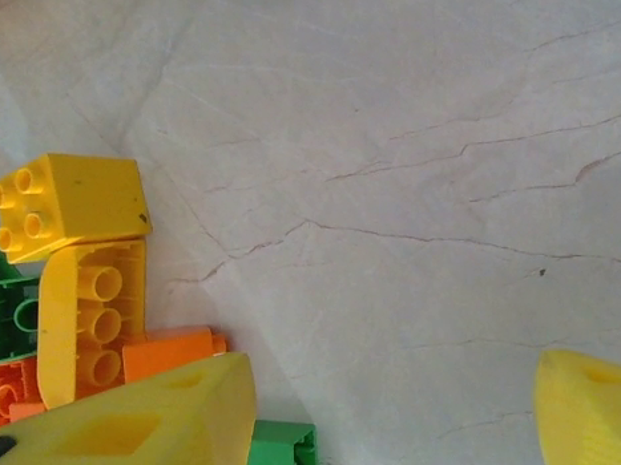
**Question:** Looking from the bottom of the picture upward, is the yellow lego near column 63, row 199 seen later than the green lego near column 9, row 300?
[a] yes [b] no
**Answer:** [a] yes

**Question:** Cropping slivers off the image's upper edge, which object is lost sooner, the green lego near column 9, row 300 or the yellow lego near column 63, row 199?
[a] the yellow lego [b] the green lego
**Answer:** [a] the yellow lego

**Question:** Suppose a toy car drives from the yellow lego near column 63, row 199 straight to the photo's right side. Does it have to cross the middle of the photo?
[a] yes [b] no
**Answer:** [a] yes

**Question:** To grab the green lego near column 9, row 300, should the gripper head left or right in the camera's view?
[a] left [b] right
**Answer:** [a] left

